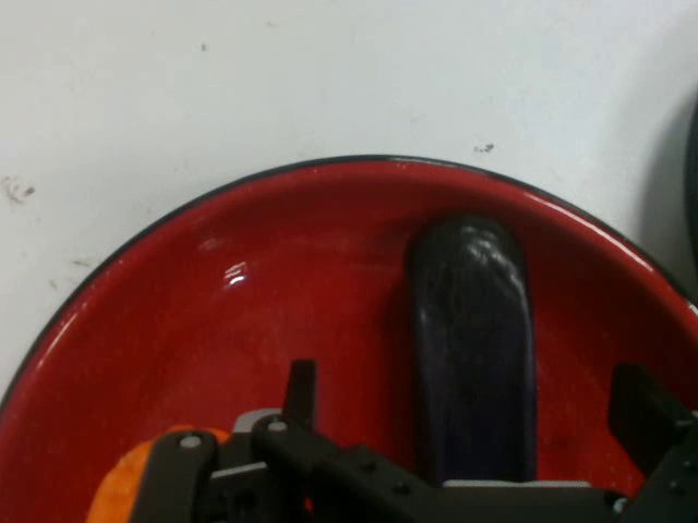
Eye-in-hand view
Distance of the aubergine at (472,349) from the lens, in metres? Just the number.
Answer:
0.204
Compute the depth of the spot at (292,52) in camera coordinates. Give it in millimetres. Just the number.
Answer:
286
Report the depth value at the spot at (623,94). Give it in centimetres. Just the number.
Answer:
26.3
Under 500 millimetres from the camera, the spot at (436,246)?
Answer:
Yes.
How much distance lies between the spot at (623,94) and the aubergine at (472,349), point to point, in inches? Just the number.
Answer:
5.2
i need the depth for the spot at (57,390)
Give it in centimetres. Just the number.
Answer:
22.1
